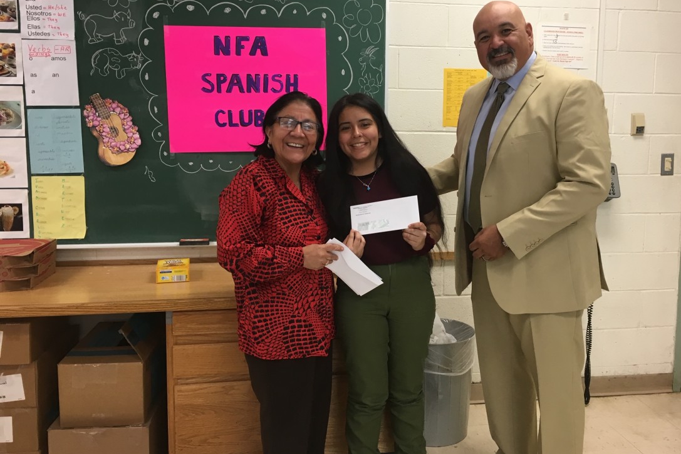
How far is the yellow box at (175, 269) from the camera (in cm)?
215.4
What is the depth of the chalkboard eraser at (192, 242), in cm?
239.6
